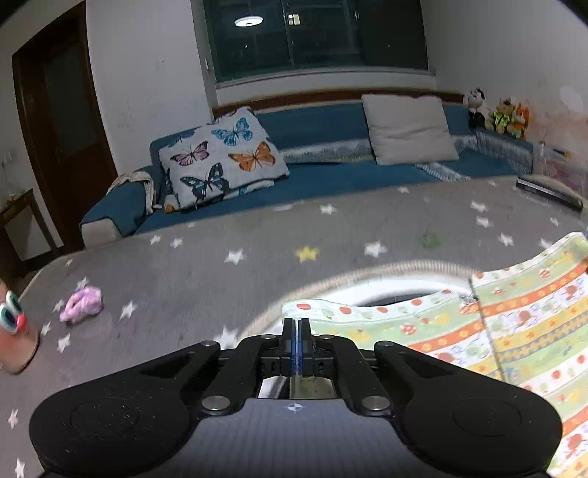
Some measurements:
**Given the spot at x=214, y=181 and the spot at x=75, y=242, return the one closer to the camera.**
the spot at x=214, y=181

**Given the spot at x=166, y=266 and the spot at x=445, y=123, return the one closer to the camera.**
the spot at x=166, y=266

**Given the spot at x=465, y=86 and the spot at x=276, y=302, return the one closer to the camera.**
the spot at x=276, y=302

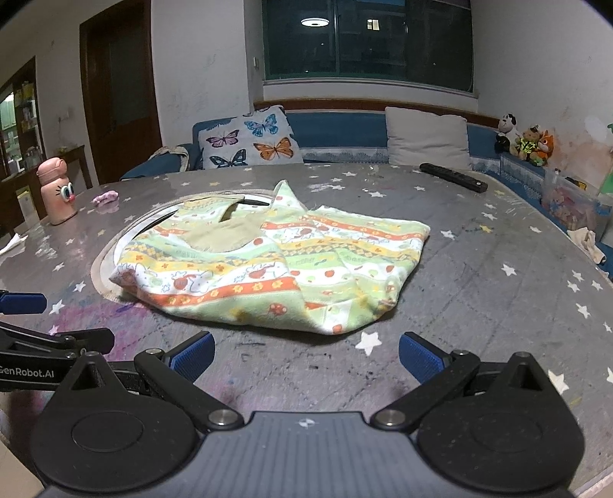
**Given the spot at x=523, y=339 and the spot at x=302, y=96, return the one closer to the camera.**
the spot at x=523, y=339

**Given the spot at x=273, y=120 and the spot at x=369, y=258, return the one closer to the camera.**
the spot at x=369, y=258

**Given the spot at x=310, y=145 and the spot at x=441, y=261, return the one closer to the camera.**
the spot at x=441, y=261

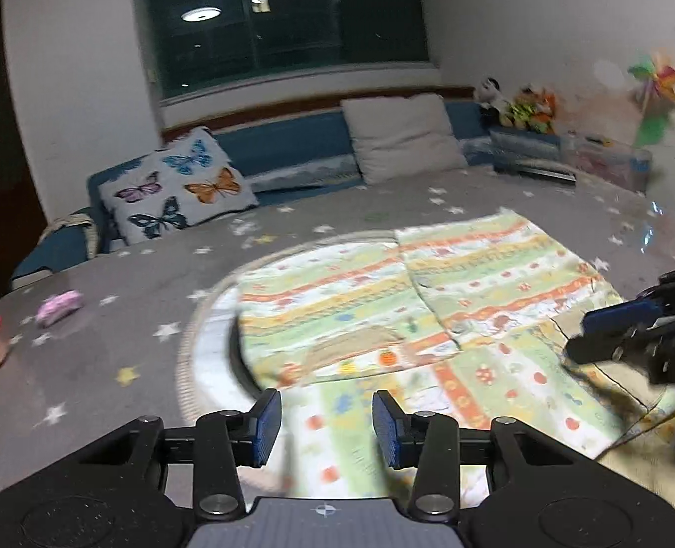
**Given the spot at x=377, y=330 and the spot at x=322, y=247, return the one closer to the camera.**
the spot at x=377, y=330

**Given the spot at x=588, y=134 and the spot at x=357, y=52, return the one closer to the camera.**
the spot at x=588, y=134

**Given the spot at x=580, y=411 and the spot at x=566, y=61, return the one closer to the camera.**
the spot at x=580, y=411

